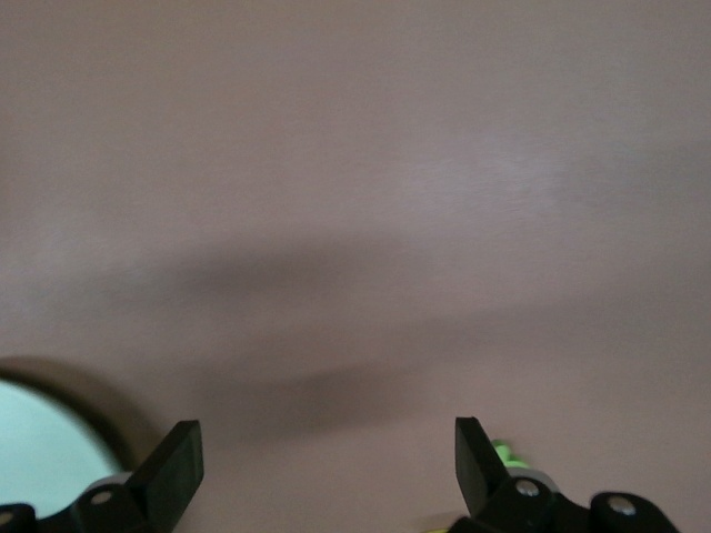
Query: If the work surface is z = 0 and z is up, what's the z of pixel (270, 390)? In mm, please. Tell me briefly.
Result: Measured up from the work surface, pixel (270, 390) is at 0mm.
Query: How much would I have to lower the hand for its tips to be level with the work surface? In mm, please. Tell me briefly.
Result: The fingertips are 93mm off the work surface.
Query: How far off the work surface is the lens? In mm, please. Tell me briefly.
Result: The camera is 251mm above the work surface.
